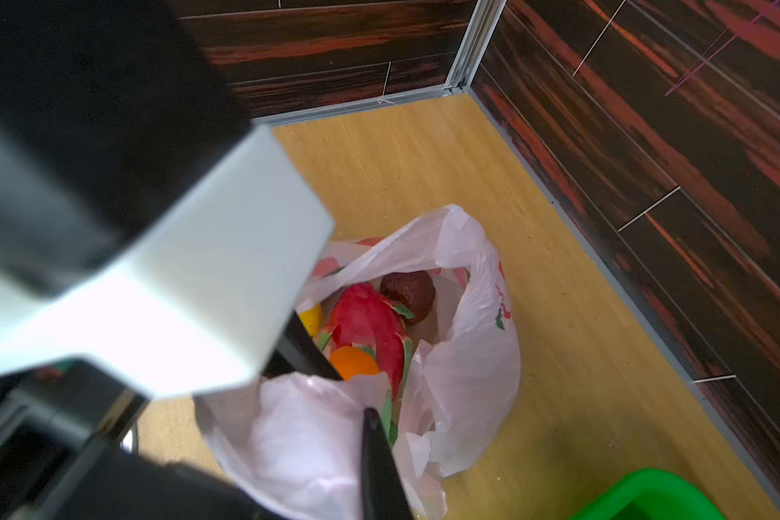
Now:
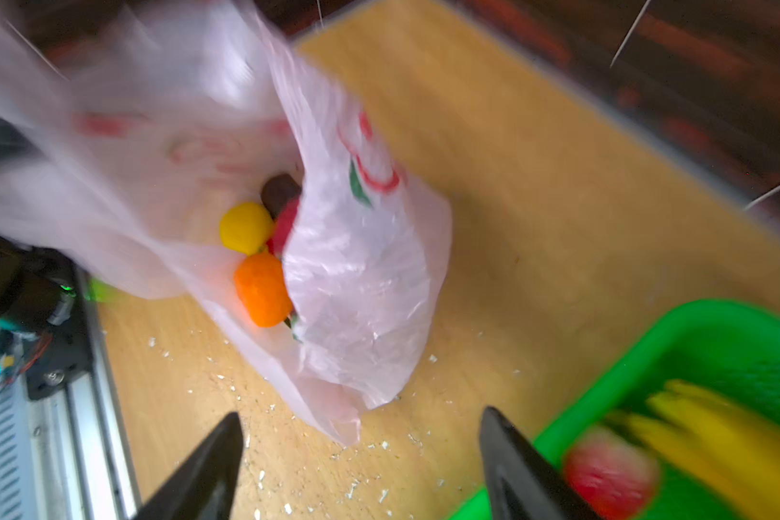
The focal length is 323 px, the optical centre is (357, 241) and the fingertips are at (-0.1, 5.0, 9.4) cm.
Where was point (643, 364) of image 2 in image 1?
[613, 514]
